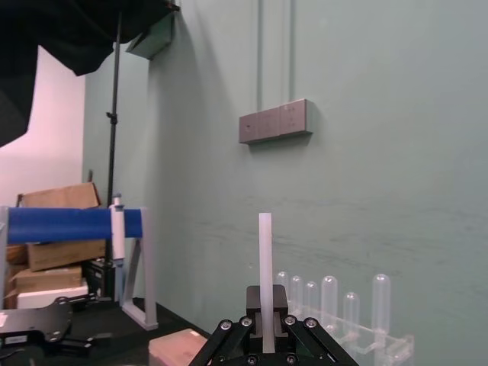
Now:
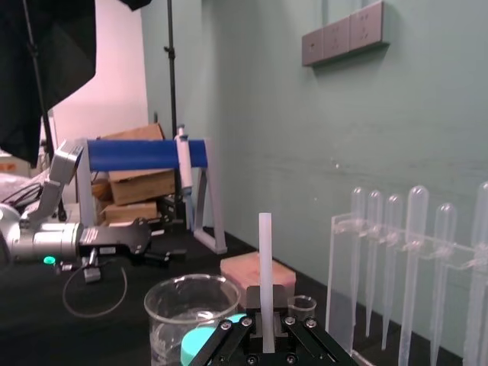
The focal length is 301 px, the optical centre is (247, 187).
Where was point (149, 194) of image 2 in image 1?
[73, 258]
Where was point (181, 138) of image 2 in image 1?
[117, 208]
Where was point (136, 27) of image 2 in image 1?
[79, 86]
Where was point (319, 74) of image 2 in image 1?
[253, 151]
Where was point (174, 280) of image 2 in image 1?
out of view
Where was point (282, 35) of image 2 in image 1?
[222, 114]
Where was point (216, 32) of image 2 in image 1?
[160, 102]
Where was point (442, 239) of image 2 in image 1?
[350, 321]
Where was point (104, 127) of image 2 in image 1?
[30, 183]
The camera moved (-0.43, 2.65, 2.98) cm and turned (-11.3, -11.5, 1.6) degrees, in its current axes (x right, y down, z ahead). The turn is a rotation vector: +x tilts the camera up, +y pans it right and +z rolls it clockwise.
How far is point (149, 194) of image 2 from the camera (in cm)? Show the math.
In image 1: (73, 258)
Lens distortion: small
Without the rotation = (73, 258) rotated by (11.3, 11.5, -1.6) degrees = (150, 197)
Disparity in y = 197 - 194 = 3 px, too small to triangulate
Depth ≈ 185.7 cm
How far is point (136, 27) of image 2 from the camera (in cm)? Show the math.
In image 1: (79, 86)
Lens distortion: small
Without the rotation = (79, 86) rotated by (11.3, 11.5, -1.6) degrees = (137, 31)
Disparity in y = 31 - 27 = 4 px, too small to triangulate
Depth ≈ 247.9 cm
